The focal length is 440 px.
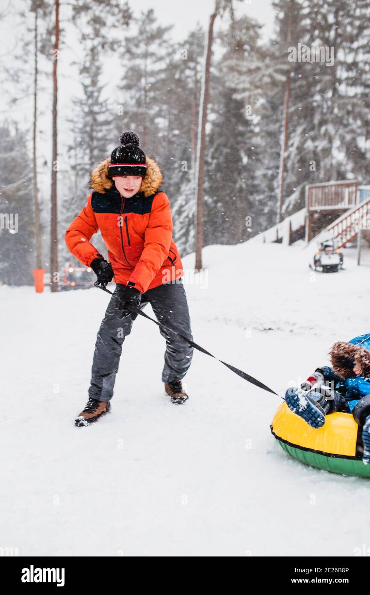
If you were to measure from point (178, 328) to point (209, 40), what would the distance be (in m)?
12.4

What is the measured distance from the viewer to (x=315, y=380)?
3143 millimetres

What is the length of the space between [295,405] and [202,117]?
41.9ft

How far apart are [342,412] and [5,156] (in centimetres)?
2635

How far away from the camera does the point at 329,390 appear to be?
114 inches

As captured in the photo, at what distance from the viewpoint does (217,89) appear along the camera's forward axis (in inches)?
1070

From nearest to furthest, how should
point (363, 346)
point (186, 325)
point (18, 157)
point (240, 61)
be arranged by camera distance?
point (363, 346)
point (186, 325)
point (240, 61)
point (18, 157)

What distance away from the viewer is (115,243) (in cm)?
363

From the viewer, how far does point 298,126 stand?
2205cm

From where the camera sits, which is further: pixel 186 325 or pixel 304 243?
pixel 304 243

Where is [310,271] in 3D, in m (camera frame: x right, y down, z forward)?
(3.46, -0.71, 12.17)

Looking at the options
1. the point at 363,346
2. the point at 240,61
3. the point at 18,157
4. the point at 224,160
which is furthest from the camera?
the point at 18,157

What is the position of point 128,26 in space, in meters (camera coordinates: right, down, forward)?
(-1.97, -9.41, 15.34)

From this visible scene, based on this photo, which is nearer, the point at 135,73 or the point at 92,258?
the point at 92,258

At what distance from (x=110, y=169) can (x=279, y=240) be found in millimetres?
16867

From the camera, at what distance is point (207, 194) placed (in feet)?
85.6

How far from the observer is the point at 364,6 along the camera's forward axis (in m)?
18.0

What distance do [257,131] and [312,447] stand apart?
26100mm

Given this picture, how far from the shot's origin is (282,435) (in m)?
2.76

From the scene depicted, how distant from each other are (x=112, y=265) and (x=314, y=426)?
7.12 ft

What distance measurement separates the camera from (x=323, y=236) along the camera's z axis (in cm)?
1423

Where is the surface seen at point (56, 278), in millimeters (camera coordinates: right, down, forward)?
(-4452, -642, 15227)
